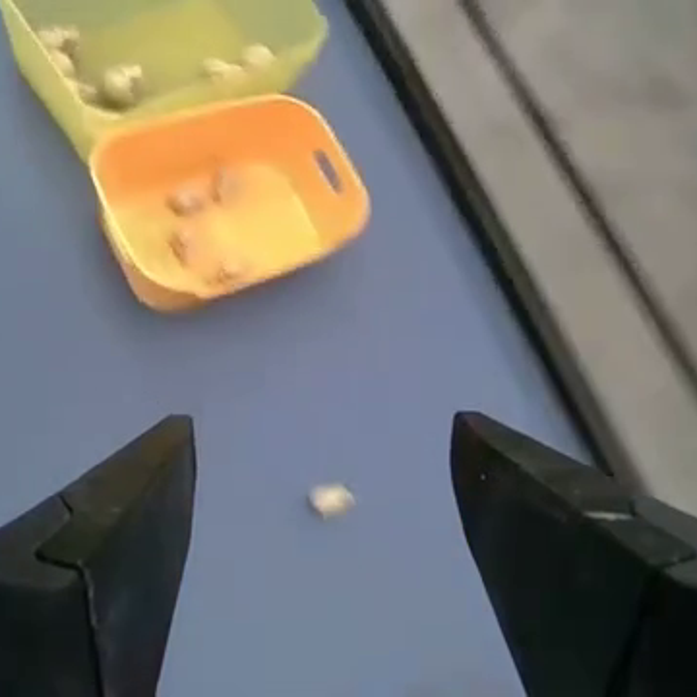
**Question:** Width of the small orange tray at (258, 144) please. Measure in mm. No need to be exact. Return JSON.
**Answer:** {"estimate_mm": 112}

**Question:** What depth would a depth sensor at the camera report for the small orange tray at (258, 144)? Measure in mm. No need to be exact. Return JSON.
**Answer:** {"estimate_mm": 428}

